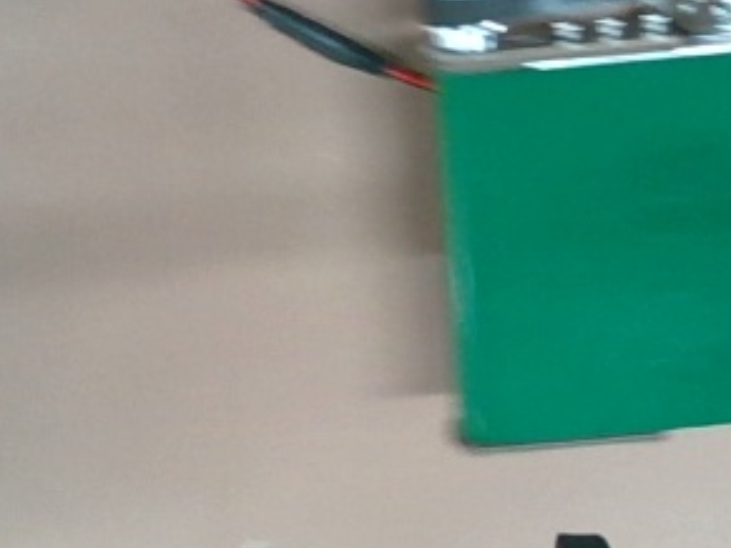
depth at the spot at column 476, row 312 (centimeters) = 35.8
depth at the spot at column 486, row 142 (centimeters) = 32.6
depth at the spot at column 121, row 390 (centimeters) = 44.9
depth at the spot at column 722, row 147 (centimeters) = 32.8
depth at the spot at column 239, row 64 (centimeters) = 38.0
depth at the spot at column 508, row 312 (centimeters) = 35.7
